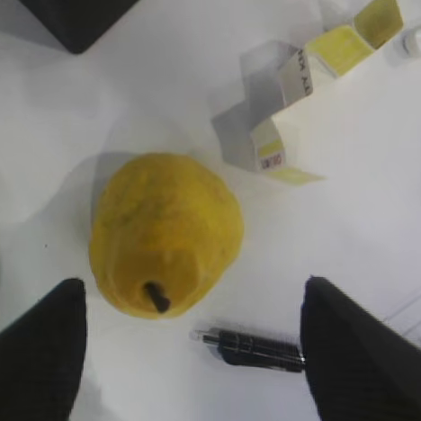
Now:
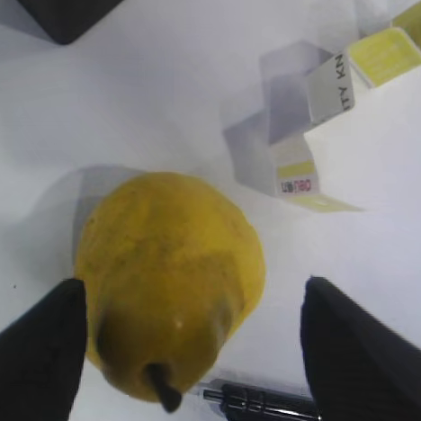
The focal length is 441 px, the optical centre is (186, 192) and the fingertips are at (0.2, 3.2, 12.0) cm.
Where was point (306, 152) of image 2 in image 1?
[275, 132]
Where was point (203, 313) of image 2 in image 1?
[188, 250]
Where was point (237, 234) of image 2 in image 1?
[217, 197]
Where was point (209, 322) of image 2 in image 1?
[193, 259]
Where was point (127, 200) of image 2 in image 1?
[130, 173]
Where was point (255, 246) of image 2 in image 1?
[233, 207]
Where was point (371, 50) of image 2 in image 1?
[330, 45]
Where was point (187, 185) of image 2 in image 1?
[177, 161]
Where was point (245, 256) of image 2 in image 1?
[224, 214]
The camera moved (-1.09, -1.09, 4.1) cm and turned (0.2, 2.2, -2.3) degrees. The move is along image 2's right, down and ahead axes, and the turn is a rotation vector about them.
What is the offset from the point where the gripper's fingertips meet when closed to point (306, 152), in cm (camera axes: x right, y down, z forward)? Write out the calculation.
Same point in image 1: (275, 132)
Lens distortion: small
Corrected for the turn = (275, 132) rotated by (-0.2, -2.2, 2.3) degrees = (260, 137)
Shift in x = 260 - 306 = -46 px
Pixels from centre = 260 - 186 = 74 px
Depth = (focal length * move right - pixels from centre * move ahead) / shift = (441 * (-1.09) - 74 * 4.1) / (-46) = (-480.69 - 303.4) / (-46) = -784.09 / (-46) = 17.0 cm
Right of the camera = (x - centre x) * depth / focal length = (306 - 186) * 17.0 / 441 = 4.6 cm
Down from the camera = (y - centre y) * depth / focal length = (152 - 192) * 17.0 / 441 = -1.5 cm
Offset = (right, down, depth) - fingertips = (4.6, -1.5, 17.0) - (0.2, 3.2, 12.0) = (4.4, -4.7, 5.0) cm
Would closing now pinch that exact spot? no
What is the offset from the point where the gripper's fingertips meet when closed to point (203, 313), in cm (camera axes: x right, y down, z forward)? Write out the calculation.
Same point in image 1: (188, 250)
Lens distortion: small
Corrected for the turn = (188, 250) rotated by (-0.2, -2.2, 2.3) degrees = (169, 251)
Shift in y = 251 - 313 = -62 px
Pixels from centre = 251 - 192 = 59 px
Depth = (focal length * move down - pixels from centre * move ahead) / shift = (441 * (-1.09) - 59 * 4.1) / (-62) = (-480.69 - 241.9) / (-62) = -722.59 / (-62) = 11.7 cm
Right of the camera = (x - centre x) * depth / focal length = (203 - 186) * 11.7 / 441 = 0.5 cm
Down from the camera = (y - centre y) * depth / focal length = (313 - 192) * 11.7 / 441 = 3.2 cm
Offset = (right, down, depth) - fingertips = (0.5, 3.2, 11.7) - (0.2, 3.2, 12.0) = (0.3, 0.0, -0.3) cm
Would closing now pinch that exact spot? yes
